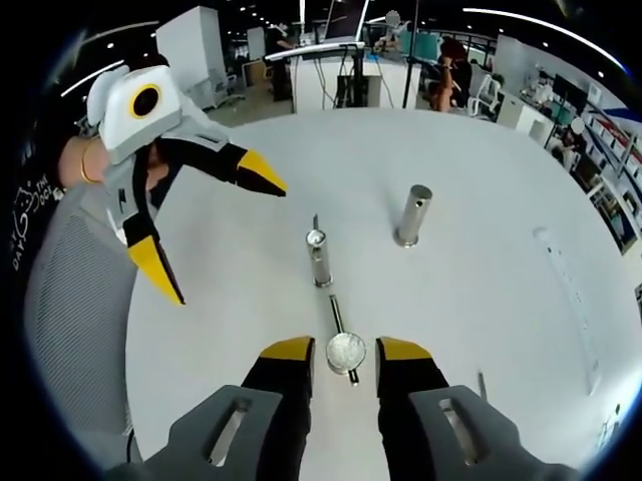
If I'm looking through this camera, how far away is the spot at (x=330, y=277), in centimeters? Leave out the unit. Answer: 17.8
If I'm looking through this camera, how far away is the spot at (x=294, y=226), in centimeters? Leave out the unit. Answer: 22.5
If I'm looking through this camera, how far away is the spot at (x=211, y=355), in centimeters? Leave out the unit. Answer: 14.5
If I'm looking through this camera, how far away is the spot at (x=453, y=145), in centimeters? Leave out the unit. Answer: 34.5
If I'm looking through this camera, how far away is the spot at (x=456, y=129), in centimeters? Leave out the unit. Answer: 40.4
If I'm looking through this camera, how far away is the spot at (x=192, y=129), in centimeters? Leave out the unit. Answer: 13.7
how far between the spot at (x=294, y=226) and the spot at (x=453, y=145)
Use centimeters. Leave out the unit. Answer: 35.5
